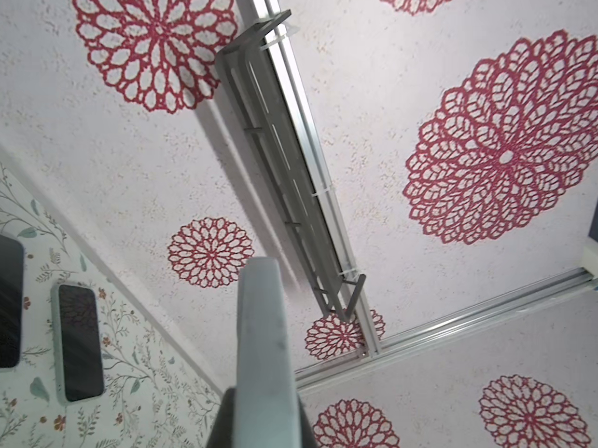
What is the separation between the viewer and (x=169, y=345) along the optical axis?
26.13 inches

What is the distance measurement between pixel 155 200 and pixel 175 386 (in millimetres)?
357

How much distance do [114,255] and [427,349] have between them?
77.8cm

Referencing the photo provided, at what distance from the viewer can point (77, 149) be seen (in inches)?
18.39

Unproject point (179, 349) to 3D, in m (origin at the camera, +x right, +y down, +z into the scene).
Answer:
(-0.269, 0.261, 0.697)

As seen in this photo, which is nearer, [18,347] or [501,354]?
[18,347]

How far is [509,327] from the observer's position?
0.862 metres

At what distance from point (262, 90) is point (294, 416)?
0.417 meters

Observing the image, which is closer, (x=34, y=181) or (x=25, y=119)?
(x=25, y=119)

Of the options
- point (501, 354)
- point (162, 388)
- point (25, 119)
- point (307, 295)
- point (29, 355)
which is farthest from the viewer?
point (501, 354)

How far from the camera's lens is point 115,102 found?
447mm

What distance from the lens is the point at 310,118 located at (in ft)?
1.625

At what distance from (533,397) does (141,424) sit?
78.2 cm

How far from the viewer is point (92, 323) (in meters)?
0.456

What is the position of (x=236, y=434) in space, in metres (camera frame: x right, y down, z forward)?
(-0.013, 0.040, 0.064)

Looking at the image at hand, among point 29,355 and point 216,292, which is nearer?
point 29,355

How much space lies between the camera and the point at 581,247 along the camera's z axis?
2.774 feet

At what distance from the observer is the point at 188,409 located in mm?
650

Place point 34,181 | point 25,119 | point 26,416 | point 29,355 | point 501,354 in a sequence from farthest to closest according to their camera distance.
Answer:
point 501,354 → point 34,181 → point 25,119 → point 29,355 → point 26,416

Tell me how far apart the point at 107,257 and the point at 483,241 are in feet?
2.569

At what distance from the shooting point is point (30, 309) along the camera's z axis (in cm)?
37.5

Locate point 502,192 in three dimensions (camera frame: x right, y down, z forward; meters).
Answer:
(0.398, -0.060, 0.699)

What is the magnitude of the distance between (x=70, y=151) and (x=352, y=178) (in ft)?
1.546
